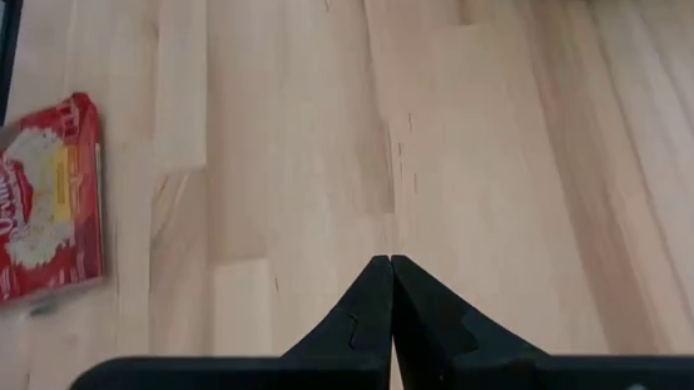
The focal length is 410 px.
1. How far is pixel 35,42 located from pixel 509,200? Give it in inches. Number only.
17.7
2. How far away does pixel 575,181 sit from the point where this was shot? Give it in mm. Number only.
262
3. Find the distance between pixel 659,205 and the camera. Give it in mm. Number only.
248
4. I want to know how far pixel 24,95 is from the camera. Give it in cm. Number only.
37.6
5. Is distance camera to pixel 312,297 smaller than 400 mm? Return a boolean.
true
